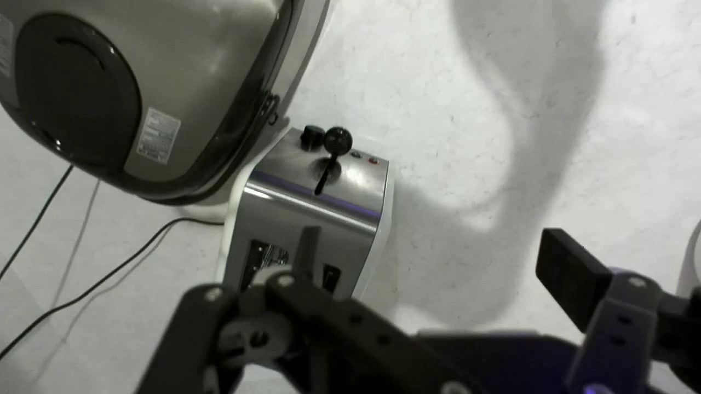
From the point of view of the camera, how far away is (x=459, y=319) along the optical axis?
0.633m

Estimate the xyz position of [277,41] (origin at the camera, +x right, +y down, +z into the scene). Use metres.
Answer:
(-0.061, -0.127, 0.327)

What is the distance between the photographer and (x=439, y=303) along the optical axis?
2.047ft

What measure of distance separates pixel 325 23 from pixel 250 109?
7.01 inches

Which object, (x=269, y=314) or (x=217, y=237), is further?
(x=217, y=237)

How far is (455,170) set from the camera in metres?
0.526

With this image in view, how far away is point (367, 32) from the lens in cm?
46.6

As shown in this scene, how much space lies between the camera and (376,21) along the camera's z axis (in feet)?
1.508

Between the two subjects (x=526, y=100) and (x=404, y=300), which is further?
(x=404, y=300)

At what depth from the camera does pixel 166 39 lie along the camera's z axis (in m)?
0.292

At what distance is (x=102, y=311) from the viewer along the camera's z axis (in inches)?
28.02

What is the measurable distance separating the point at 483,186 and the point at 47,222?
67.2 centimetres

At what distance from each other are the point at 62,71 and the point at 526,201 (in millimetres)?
513

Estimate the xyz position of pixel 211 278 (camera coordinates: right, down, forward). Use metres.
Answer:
(-0.229, 0.129, 0.646)

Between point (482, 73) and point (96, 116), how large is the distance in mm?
395

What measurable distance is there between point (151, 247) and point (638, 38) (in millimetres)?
706

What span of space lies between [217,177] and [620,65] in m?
0.457

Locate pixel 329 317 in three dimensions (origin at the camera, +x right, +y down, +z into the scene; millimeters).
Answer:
(-5, 27, 92)

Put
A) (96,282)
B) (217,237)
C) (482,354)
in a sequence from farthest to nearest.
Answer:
(96,282)
(217,237)
(482,354)

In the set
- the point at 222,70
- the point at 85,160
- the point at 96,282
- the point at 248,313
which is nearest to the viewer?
the point at 248,313

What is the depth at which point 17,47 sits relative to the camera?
30.6 cm

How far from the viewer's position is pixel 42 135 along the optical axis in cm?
34.9
